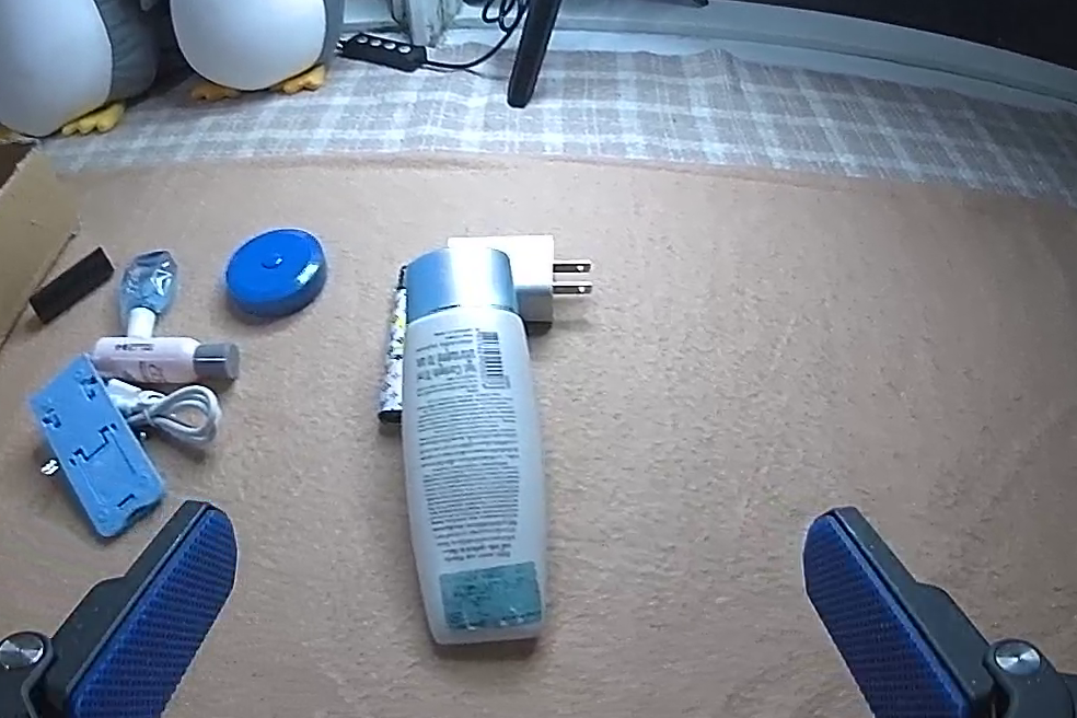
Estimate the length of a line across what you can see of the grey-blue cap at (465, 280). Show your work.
True size ≈ 4.2 cm
Edges: (405, 287), (512, 275)
Size in pixels = √((512 - 405)² + (287 - 275)²) = 108 px
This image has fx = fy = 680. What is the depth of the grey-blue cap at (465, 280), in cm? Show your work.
Distance from the camera = focal length × true size / size in pixels = 680 × 4.2 / 108 = 26.4 cm
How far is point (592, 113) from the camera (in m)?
0.41
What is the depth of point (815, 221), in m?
0.34
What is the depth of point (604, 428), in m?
0.26
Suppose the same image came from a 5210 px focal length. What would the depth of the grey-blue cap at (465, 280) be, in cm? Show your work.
Distance from the camera = focal length × true size / size in pixels = 5210 × 4.2 / 108 = 202.6 cm
